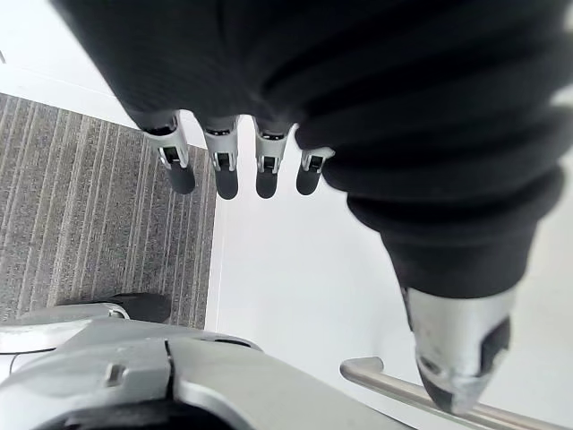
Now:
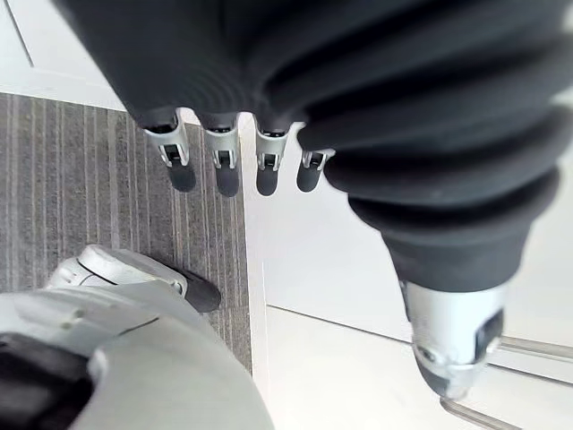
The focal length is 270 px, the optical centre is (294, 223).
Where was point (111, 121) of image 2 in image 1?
[84, 126]
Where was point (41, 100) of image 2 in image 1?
[16, 99]
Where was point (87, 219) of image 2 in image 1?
[36, 219]
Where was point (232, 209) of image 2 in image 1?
[199, 226]
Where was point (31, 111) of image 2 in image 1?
[4, 108]
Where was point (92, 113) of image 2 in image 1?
[66, 116]
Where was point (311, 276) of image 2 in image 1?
[259, 301]
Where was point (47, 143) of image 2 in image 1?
[13, 139]
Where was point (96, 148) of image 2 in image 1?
[62, 149]
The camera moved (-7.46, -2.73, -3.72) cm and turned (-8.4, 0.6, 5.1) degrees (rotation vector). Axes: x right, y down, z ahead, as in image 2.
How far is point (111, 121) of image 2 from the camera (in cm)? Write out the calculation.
In image 1: (84, 126)
Lens distortion: small
Corrected for the turn = (84, 126) rotated by (8.4, -0.6, -5.1) degrees = (56, 99)
Shift in x = 56 − 111 = -55 px
Pixels from centre = 56 − 294 = -238 px
Depth = (focal length × move right − pixels from centre × move ahead) ÷ shift = (270 × (-7.46) − (-238) × (-3.72)) ÷ (-55) = (-2014.2 − 885.36) ÷ (-55) = -2899.56 ÷ (-55) = 52.7 cm
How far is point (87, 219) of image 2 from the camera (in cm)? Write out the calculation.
In image 1: (36, 219)
Lens distortion: small
Corrected for the turn = (36, 219) rotated by (8.4, -0.6, -5.1) degrees = (28, 203)
Shift in x = 28 − 87 = -59 px
Pixels from centre = 28 − 294 = -266 px
Depth = (focal length × move right − pixels from centre × move ahead) ÷ shift = (270 × (-7.46) − (-266) × (-3.72)) ÷ (-59) = (-2014.2 − 989.52) ÷ (-59) = -3003.72 ÷ (-59) = 50.9 cm
